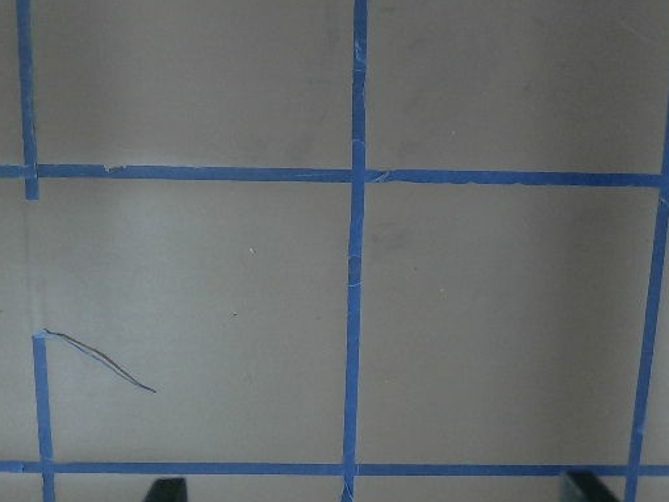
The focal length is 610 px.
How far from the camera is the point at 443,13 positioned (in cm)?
45.2

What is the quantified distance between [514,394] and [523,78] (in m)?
0.25

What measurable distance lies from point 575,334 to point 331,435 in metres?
0.21

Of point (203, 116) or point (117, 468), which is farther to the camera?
point (117, 468)

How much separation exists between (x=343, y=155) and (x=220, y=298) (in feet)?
0.48

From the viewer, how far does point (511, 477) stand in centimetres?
50.7

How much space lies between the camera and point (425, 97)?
460 millimetres

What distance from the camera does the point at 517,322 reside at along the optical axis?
0.49 m

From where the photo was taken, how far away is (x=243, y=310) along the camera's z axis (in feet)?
1.57

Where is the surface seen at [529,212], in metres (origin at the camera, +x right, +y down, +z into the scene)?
(0.150, -0.030, 0.476)

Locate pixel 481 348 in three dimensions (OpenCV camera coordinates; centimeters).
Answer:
(11.8, 7.9, 49.0)

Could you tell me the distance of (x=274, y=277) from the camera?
476mm

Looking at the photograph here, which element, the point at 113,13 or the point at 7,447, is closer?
the point at 113,13

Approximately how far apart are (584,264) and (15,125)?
1.464 feet

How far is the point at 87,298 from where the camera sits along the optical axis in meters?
0.47

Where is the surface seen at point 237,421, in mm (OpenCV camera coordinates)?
(-79, 138, 491)

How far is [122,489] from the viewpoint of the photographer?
1.627 ft

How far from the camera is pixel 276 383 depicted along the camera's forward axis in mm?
488

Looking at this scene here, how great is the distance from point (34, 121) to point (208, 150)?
0.13 meters

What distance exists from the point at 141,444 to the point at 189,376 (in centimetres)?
7.1
